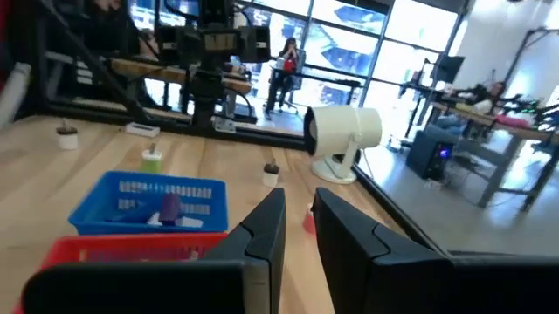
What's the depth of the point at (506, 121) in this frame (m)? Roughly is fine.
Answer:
Depth: 2.8 m.
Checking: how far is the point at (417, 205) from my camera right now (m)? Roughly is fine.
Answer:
2.6 m from the camera.
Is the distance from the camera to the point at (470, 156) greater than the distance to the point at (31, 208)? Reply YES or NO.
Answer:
YES
